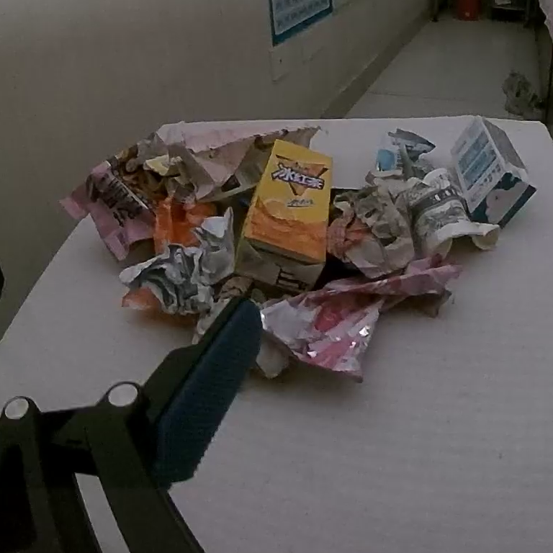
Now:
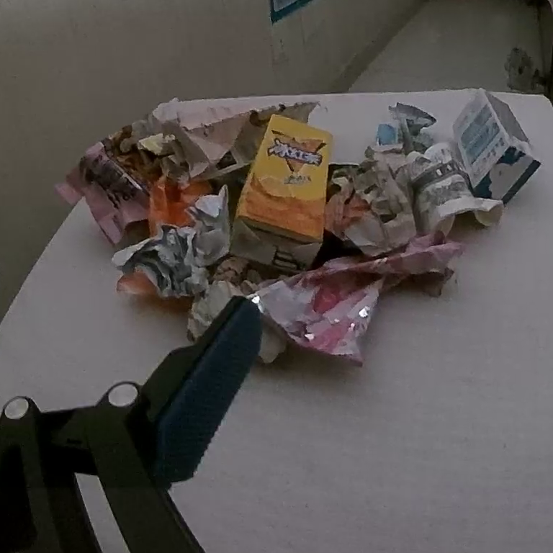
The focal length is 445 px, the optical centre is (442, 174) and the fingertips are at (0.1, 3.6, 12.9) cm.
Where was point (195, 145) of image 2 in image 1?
[201, 167]
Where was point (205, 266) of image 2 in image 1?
[211, 284]
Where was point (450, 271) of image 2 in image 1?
[447, 292]
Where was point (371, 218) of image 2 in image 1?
[372, 240]
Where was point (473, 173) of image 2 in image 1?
[470, 198]
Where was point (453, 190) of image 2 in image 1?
[451, 215]
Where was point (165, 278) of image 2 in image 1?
[171, 295]
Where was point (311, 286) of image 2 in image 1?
[313, 305]
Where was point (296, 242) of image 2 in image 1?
[299, 262]
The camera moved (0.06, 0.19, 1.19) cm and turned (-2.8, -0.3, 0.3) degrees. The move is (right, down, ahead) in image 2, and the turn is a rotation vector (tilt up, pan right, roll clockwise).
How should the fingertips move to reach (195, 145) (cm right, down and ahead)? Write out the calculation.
Match in image 1: (201, 167)
Lens distortion: too large to triangulate
Estimated depth ~ 29.4 cm
Right of the camera ~ -18.4 cm
Down from the camera ~ -2.1 cm
From the fingertips = (right, down, depth) - fingertips = (-18.4, -2.1, 29.4) - (0.1, 3.6, 12.9) = (-18.5, -5.7, 16.5) cm
Between the fingers? no
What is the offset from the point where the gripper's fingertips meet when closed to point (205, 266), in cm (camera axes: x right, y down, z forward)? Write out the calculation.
Match in image 1: (211, 284)
Lens distortion: significant, but it mostly cancels in the depth
Without the rotation = (211, 284) rotated by (2.8, 0.3, -0.3) degrees = (217, 262)
Parallax in x = 217 - 205 = 12 px
Pixels from centre = 217 - 442 = -225 px
Depth = (focal length * move right - pixels from centre * move ahead) / parallax = (445 * 0.06 - (-225) * 1.19) / 12 = (26.7 - (-267.75)) / 12 = 294.45 / 12 = 24.5 cm
Right of the camera ~ -14.7 cm
Down from the camera ~ 5.8 cm
From the fingertips = (right, down, depth) - fingertips = (-14.7, 5.8, 24.5) - (0.1, 3.6, 12.9) = (-14.8, 2.2, 11.6) cm
Between the fingers? no
